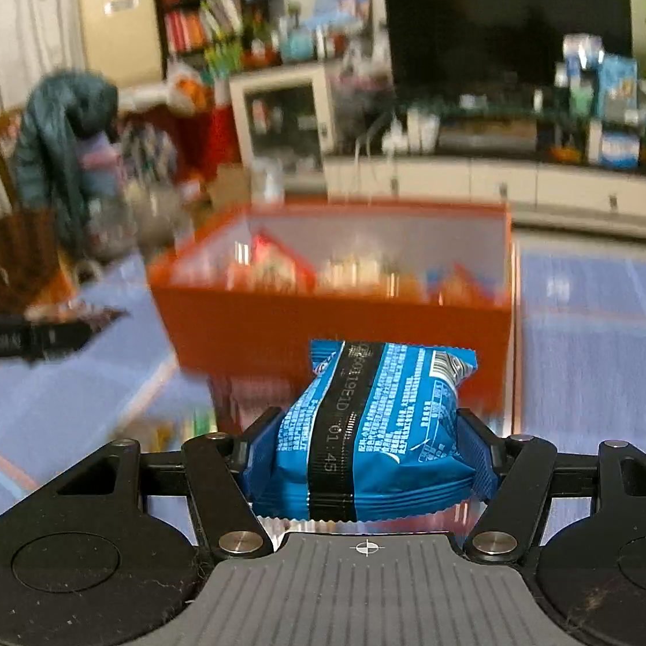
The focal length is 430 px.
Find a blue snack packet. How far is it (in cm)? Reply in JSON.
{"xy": [368, 440], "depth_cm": 11.5}
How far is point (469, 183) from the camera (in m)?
1.474
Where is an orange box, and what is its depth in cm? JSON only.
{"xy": [223, 333], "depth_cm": 32.4}
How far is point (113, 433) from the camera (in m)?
0.317
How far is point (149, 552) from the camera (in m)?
0.050
